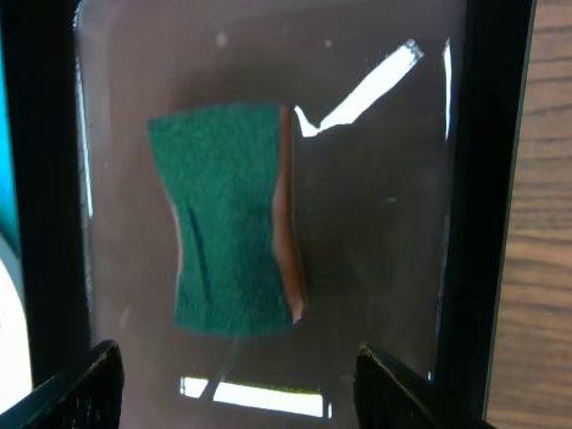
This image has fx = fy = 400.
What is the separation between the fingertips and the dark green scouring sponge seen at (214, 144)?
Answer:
Roughly 0.086 meters.
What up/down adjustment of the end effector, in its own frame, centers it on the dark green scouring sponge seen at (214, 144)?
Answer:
Up: 0.033 meters.
